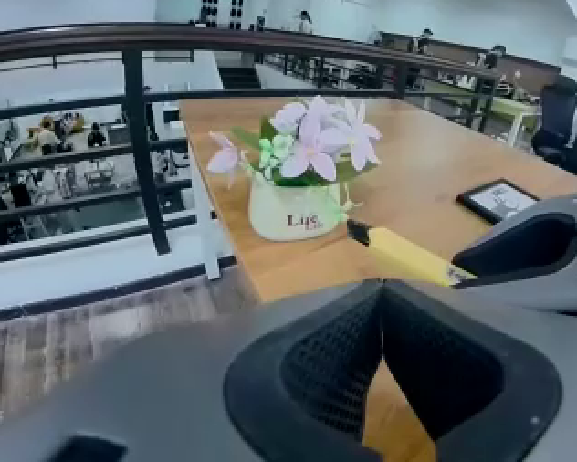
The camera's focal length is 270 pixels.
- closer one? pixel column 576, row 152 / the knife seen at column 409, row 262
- The knife seen at column 409, row 262.
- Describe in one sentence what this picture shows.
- A gripper's camera looks over a wooden table beside a dark railing, with more people and furniture visible in the large indoor space beyond.
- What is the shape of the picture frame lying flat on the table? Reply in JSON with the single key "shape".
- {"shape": "rectangular"}
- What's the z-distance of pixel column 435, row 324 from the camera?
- 0.077 m.
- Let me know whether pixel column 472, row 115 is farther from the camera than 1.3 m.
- Yes.
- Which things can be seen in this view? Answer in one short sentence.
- There are artificial-looking flowers in a white pot, a yellow and black tool, a framed picture, a wooden table, a railing and gripper jaws.
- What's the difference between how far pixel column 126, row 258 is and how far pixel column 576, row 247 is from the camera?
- 1.170 m.
